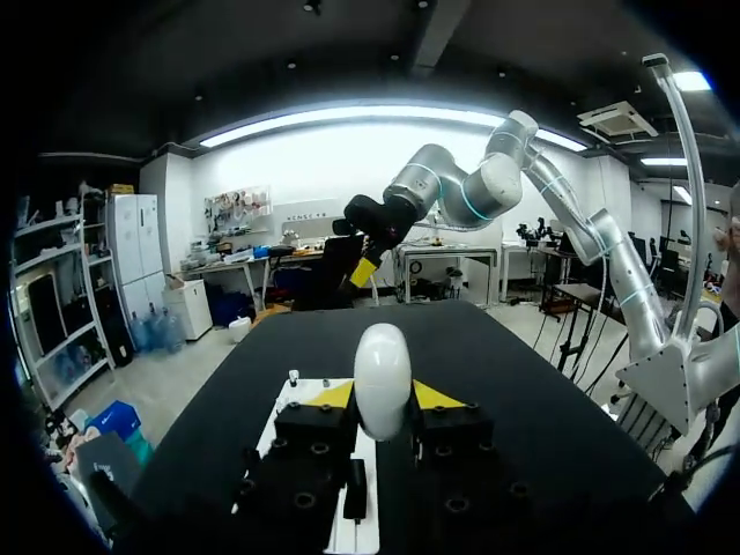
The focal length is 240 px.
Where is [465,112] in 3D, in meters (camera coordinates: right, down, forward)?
(0.939, -2.144, 2.241)

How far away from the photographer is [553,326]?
2.122m

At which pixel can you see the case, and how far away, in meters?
[382,379], 0.101 meters

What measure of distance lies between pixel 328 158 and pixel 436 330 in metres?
2.981

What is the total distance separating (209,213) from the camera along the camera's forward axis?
2773 mm

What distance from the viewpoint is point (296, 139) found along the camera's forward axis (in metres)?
2.675

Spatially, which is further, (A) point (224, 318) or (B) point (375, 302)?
(B) point (375, 302)

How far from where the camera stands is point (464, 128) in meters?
2.776

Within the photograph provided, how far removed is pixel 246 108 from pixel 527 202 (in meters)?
4.152

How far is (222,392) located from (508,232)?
11.788 feet

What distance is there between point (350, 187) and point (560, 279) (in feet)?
10.233

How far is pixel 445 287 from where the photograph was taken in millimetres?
3091

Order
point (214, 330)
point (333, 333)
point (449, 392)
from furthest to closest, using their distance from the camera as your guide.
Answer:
point (214, 330)
point (333, 333)
point (449, 392)

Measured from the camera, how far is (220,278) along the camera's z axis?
9.240ft

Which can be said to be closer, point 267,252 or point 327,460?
point 327,460

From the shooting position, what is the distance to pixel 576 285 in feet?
3.028

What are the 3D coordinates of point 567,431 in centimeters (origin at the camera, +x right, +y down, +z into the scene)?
(25.5, 19.9, 23.1)

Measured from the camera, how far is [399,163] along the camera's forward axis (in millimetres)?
2861
